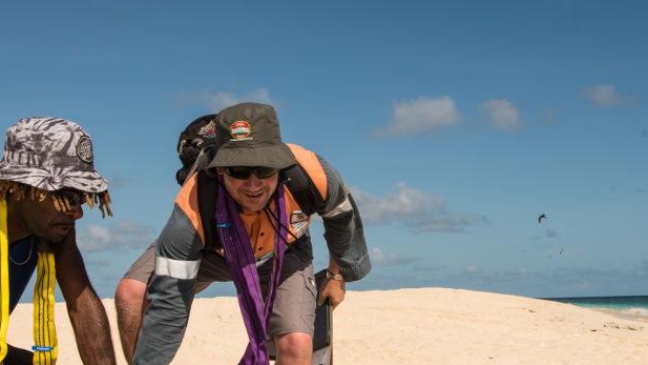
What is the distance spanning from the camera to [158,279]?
3301 millimetres

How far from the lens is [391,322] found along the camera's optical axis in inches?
440

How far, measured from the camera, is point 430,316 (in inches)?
485

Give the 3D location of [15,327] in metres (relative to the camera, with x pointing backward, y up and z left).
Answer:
(-9.07, -1.95, 4.14)

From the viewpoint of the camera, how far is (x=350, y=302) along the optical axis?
540 inches

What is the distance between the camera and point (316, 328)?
4130mm

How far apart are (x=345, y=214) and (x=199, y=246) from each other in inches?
32.8

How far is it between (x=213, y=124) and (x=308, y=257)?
0.90 m

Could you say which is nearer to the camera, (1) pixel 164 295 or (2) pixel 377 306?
(1) pixel 164 295

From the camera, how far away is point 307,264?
3845 millimetres

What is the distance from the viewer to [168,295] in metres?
3.29

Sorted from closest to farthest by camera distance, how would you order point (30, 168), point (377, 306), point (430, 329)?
1. point (30, 168)
2. point (430, 329)
3. point (377, 306)

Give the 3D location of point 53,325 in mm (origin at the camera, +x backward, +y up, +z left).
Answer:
(-3654, -775, 1463)

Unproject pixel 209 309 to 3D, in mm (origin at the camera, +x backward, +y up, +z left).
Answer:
(-11235, -2114, 1893)

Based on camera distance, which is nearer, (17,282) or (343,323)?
(17,282)

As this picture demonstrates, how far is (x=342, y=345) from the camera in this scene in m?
8.77

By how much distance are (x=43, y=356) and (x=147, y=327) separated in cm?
79

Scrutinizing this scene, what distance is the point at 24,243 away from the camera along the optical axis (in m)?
3.45

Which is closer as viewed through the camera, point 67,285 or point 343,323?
point 67,285

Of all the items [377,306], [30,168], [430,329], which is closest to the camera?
[30,168]

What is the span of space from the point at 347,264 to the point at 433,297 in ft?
42.7

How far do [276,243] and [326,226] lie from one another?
0.35 meters

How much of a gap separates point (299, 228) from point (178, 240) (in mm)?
678
